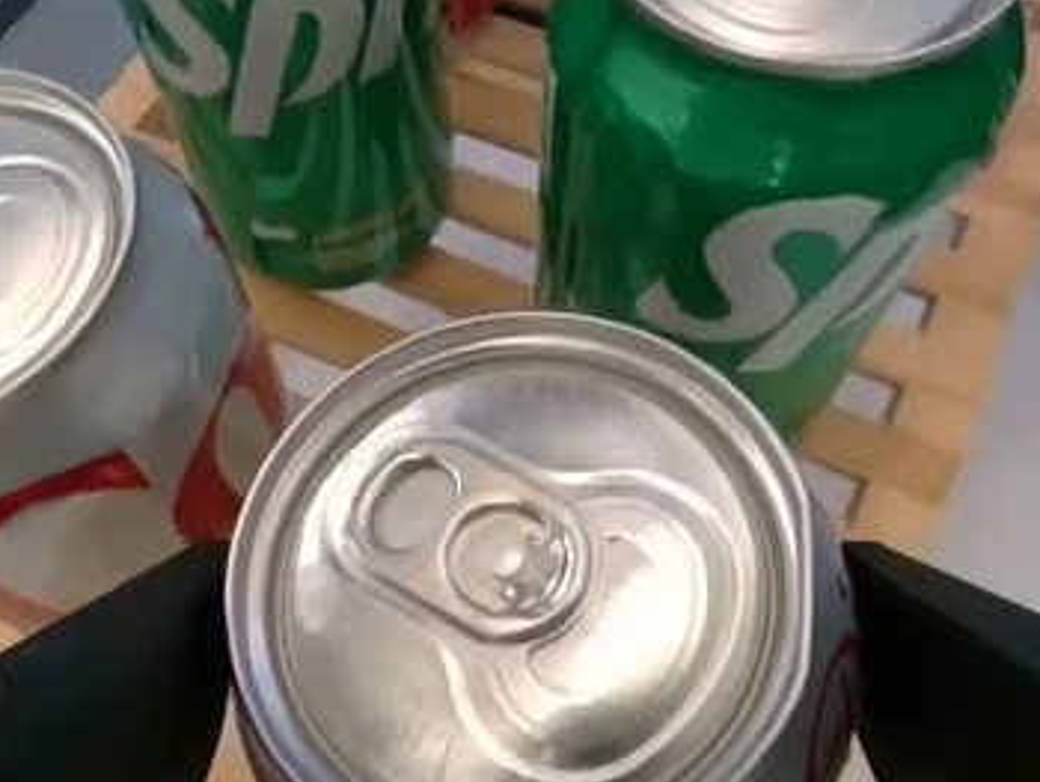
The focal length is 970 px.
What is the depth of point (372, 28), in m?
0.167
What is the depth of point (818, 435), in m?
0.214
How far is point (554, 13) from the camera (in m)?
0.143
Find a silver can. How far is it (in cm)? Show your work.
Pixel: (533, 593)
Endpoints: (230, 630), (854, 630)
Size in the image = 854 − 230 = 624 px
True size ≈ 5.8 cm
Depth = focal length × true size / size in the image = 970 × 5.8 / 624 = 9.0 cm
